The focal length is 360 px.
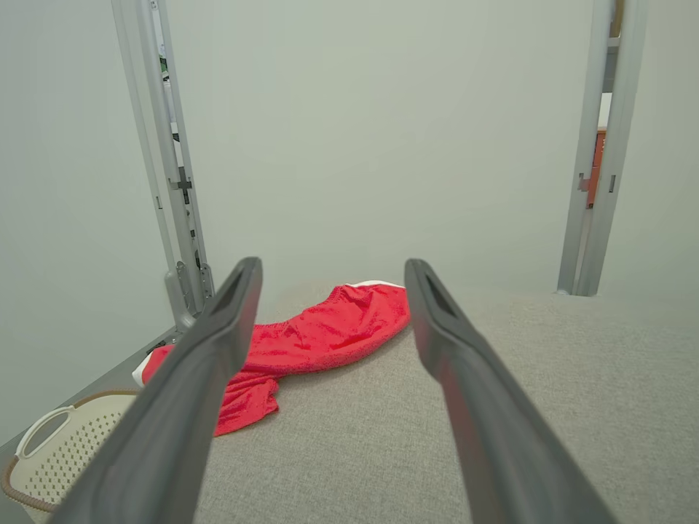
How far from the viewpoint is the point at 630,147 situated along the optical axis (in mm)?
699

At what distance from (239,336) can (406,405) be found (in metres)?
0.295

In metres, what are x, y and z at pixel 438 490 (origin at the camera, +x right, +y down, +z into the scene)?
(0.066, 0.169, 0.269)

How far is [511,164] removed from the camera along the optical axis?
780 millimetres

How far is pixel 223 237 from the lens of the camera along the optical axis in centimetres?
107.4

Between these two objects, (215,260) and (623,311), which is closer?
(623,311)

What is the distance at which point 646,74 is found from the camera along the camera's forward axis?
2.138 feet

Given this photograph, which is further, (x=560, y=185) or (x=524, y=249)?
(x=524, y=249)

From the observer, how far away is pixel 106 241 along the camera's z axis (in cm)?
82.4

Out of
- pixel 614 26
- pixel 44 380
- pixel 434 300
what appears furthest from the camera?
pixel 44 380

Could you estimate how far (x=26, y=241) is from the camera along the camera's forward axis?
0.652m

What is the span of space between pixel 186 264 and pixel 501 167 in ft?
3.057

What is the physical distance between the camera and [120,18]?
2.551 ft

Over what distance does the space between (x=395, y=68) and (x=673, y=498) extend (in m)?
0.800

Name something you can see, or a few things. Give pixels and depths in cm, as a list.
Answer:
- red garment (322, 335): 41.8 cm

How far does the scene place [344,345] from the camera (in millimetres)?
408

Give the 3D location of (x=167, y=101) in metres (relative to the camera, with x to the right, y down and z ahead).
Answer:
(-0.511, -0.454, 0.942)

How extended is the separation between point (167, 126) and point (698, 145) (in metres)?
1.209
